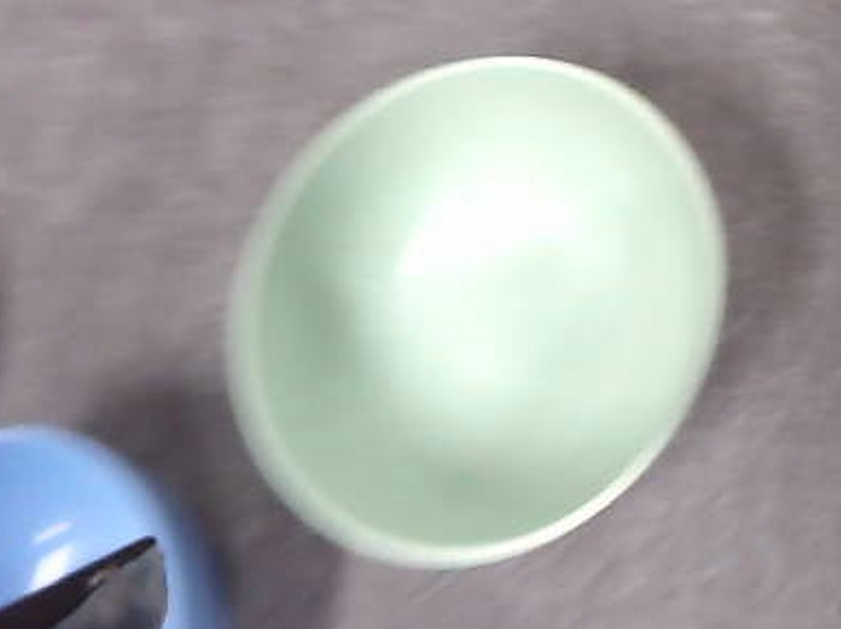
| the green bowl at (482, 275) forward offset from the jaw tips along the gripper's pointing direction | 18.7 centimetres. |
